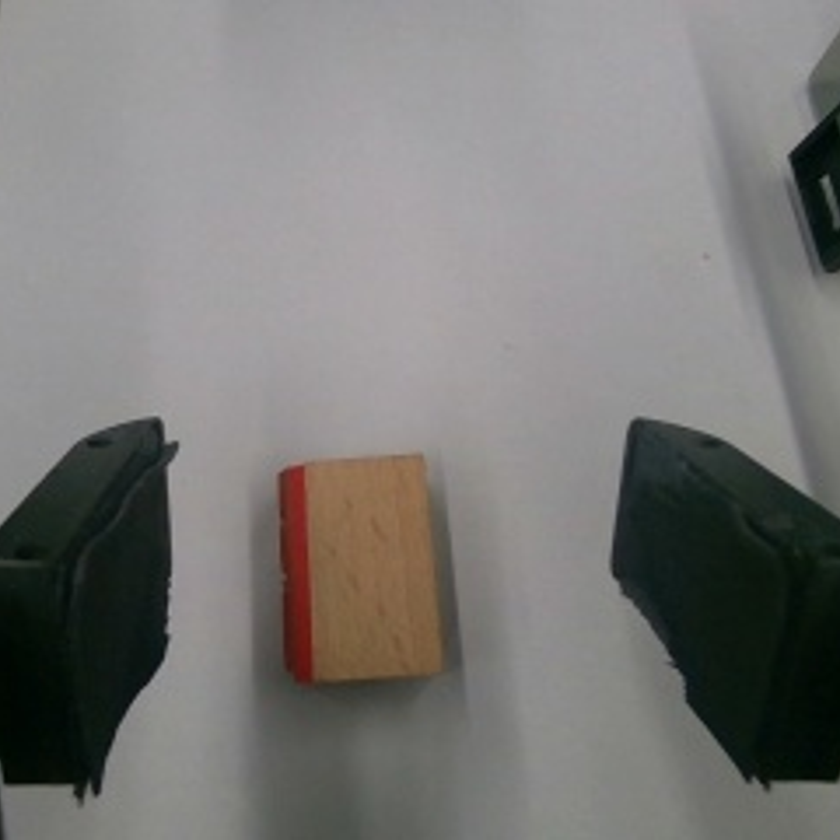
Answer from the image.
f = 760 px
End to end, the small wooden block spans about 3.4 cm.
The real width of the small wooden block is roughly 2.4 cm.
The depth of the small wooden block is 12.5 cm.
